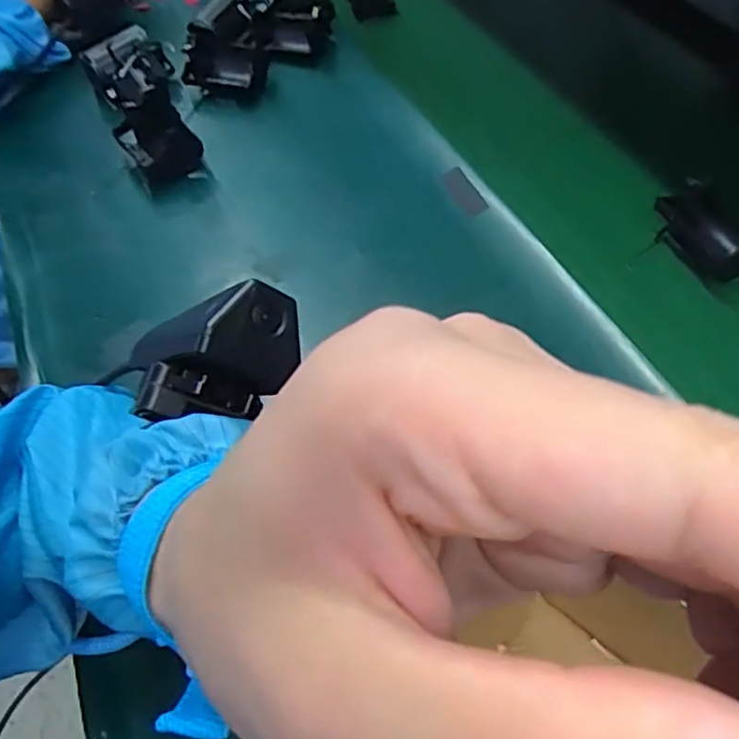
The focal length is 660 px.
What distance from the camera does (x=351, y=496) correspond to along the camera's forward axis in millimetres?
84

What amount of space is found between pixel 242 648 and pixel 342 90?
60.6 centimetres

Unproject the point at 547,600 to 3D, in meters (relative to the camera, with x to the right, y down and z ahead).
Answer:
(0.086, 0.112, 0.313)

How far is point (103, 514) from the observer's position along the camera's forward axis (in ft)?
0.571

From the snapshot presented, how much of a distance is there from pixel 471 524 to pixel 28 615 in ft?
0.924

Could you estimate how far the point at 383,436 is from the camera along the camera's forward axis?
0.255ft

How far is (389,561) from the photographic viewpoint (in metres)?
0.087

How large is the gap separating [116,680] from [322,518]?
301mm

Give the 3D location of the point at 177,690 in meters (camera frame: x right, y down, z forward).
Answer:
(-0.094, 0.158, 0.325)

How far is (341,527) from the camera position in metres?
0.086

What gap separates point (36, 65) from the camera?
67.5 cm

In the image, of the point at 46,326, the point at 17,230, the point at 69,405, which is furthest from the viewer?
the point at 17,230

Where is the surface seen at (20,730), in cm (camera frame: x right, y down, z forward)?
(-51.9, 53.8, 99.3)

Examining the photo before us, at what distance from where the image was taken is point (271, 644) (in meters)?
0.088

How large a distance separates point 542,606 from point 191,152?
0.446 meters

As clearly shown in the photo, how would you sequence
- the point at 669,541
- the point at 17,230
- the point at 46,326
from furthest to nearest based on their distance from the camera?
1. the point at 17,230
2. the point at 46,326
3. the point at 669,541

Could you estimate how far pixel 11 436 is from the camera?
0.913 ft

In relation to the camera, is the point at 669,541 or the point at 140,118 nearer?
the point at 669,541

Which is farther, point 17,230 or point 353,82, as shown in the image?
point 353,82

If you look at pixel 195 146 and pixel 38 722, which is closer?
pixel 195 146

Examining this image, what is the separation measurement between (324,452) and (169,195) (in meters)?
0.526

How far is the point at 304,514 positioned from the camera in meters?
0.087
